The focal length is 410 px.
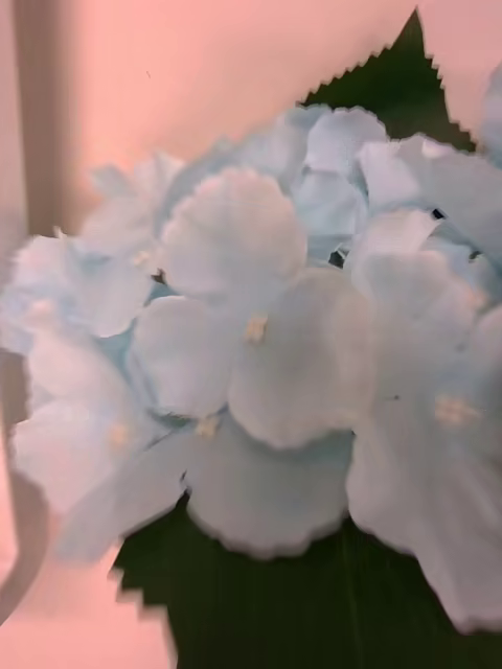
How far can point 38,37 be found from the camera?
13.2 cm

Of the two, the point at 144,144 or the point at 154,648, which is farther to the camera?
the point at 154,648

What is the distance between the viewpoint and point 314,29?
0.439ft

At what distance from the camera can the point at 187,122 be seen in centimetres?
14.2

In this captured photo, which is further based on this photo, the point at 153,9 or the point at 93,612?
the point at 93,612

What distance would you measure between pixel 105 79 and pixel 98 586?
0.785 feet

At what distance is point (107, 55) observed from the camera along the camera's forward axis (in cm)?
13.5

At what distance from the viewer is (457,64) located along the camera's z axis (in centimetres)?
13.8

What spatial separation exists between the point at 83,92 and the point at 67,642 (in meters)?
0.28

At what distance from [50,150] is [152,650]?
10.58 inches

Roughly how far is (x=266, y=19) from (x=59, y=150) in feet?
0.27

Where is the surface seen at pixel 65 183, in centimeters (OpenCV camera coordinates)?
(-6.7, -5.5, 14.8)

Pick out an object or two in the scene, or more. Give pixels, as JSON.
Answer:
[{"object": "pale-blue petals", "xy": [251, 345]}, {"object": "dark leaf", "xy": [261, 606]}]

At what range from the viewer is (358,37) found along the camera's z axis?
0.14 meters

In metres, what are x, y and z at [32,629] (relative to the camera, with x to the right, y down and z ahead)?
(-0.122, 0.167, 0.229)

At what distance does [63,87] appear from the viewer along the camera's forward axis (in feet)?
0.45

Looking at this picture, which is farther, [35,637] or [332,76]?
[35,637]

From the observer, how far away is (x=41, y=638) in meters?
0.23
